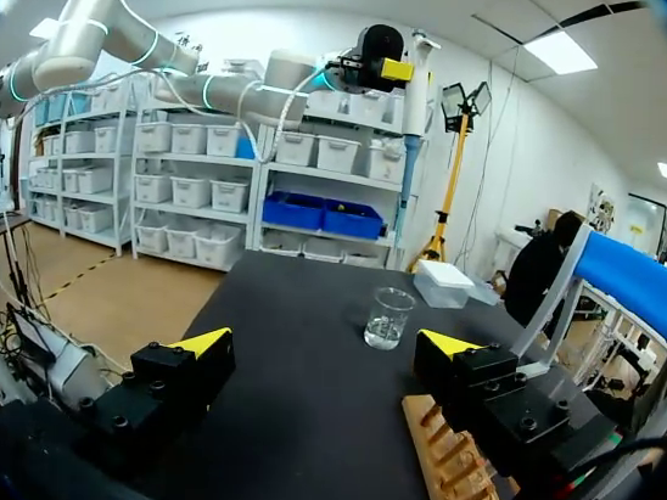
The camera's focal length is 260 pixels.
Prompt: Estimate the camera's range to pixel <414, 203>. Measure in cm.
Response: roughly 204.5cm

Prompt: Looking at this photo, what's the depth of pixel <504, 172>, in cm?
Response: roughly 225.1cm

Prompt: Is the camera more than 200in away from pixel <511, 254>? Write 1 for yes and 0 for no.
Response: 0

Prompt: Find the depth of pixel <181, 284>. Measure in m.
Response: roughly 1.710m

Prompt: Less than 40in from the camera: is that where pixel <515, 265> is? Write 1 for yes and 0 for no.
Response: 0

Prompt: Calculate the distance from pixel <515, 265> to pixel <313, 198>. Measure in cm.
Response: roughly 170.9cm

